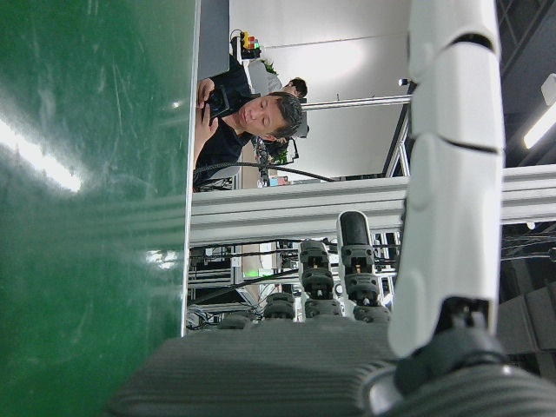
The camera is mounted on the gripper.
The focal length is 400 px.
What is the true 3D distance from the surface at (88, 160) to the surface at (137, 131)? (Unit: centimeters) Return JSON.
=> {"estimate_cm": 6.6}
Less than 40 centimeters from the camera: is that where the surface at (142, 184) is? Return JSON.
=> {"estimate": true}
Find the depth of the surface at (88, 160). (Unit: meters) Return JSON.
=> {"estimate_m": 0.175}
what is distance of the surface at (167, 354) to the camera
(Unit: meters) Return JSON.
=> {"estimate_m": 0.089}
